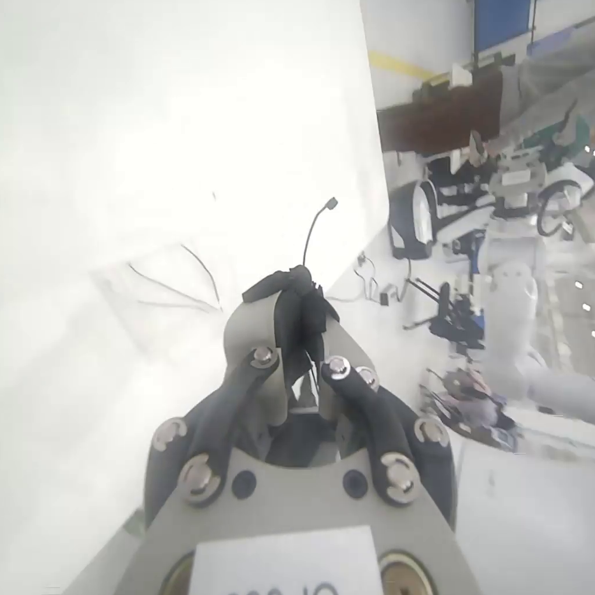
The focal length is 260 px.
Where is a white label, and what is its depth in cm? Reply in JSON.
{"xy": [324, 569], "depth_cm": 4.7}
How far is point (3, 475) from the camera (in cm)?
17.0
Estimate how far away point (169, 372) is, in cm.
25.3
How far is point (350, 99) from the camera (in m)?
0.510
